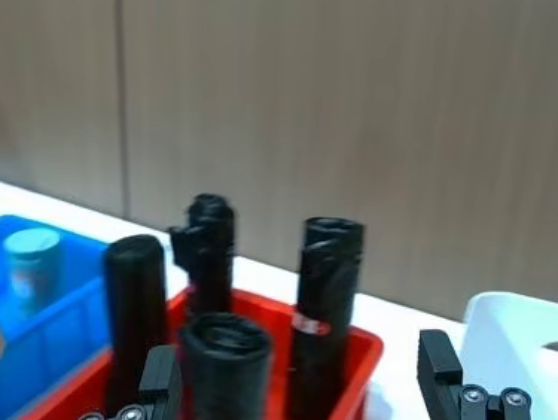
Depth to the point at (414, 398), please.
About 51.1 cm
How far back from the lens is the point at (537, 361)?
About 45.2 cm
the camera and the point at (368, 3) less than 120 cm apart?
Yes
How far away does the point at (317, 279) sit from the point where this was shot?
About 41.9 cm
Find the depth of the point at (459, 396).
About 14.2 cm
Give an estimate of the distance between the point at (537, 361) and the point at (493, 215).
About 15.5 cm
